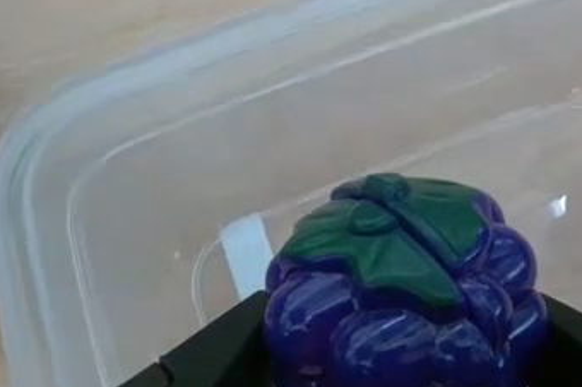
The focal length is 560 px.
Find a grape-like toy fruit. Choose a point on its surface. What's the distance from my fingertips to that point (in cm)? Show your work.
Where the fingertips would meet: at (408, 322), depth: about 11.0 cm
Grape-like toy fruit: at (403, 329), depth: about 7.5 cm
Ahead = object depth - fingertip depth = 7.5 - 11.0 = -3.5 cm
Right of the fingertips: about -0.4 cm
Down from the fingertips: about -0.5 cm
Total distance = sqrt(ahead^2 + right^2 + down^2) = sqrt((-3.5)^2 + (-0.4)^2 + (-0.5)^2) = 3.6 cm
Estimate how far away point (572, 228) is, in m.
0.153
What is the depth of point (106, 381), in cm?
13.9
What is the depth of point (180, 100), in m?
0.165
